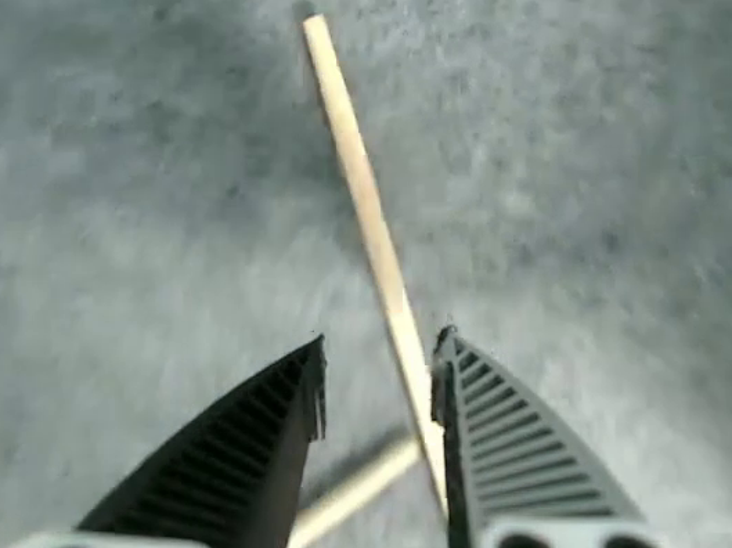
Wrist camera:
State how much farther from the camera the spot at pixel <29, 403> is than the spot at pixel <252, 537>.
A: 3 centimetres B: 2 centimetres C: 12 centimetres D: 6 centimetres
D: 6 centimetres
What's the range from the camera to the spot at pixel <399, 183>?
A: 8 centimetres B: 5 centimetres C: 13 centimetres
C: 13 centimetres
Camera-to-spot at pixel <46, 360> range?
A: 14 centimetres B: 27 centimetres C: 4 centimetres D: 8 centimetres
A: 14 centimetres
Guess how far the spot at pixel <121, 137> is from the lens.
A: 13 centimetres B: 25 centimetres
A: 13 centimetres
The spot at pixel <526, 216> — depth?
A: 27 centimetres B: 9 centimetres C: 13 centimetres D: 19 centimetres
C: 13 centimetres
What's the 3D distance the spot at pixel <121, 137> to the spot at pixel <606, 282>?
A: 5 centimetres B: 8 centimetres C: 11 centimetres
C: 11 centimetres
Need depth of the spot at pixel <606, 282> from the camera.
A: 2 centimetres B: 4 centimetres C: 7 centimetres D: 14 centimetres
D: 14 centimetres
